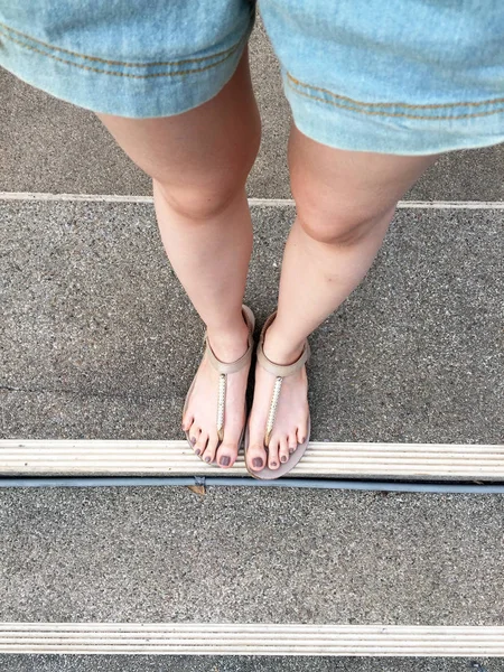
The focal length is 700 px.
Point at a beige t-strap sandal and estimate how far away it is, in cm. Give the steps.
Position in the image: (272, 413)
Endpoints: (272, 478), (274, 313)
Size in the image = √((274 - 272)² + (478 - 313)²) = 165 px
Physical size ≈ 23.0 cm
Distance from the camera = focal length · physical size / size in the image = 700 · 23.0 / 165 = 97.6 cm
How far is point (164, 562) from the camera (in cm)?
97.0
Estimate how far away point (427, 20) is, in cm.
51.1
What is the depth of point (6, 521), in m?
0.994
